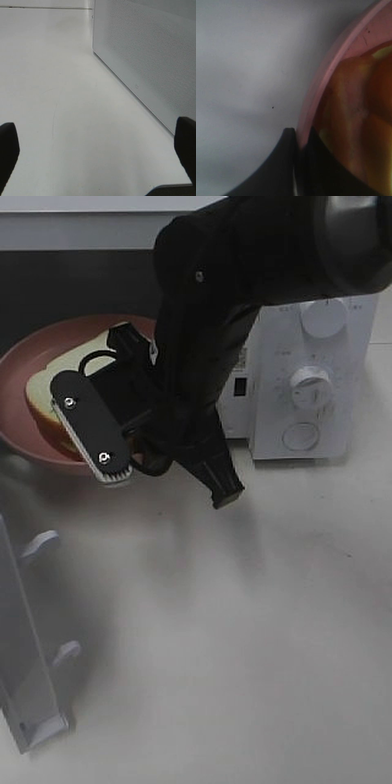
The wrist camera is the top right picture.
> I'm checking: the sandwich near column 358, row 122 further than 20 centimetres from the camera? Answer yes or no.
No
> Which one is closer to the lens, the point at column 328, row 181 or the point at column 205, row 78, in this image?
The point at column 328, row 181
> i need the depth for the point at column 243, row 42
Around 16.4 centimetres
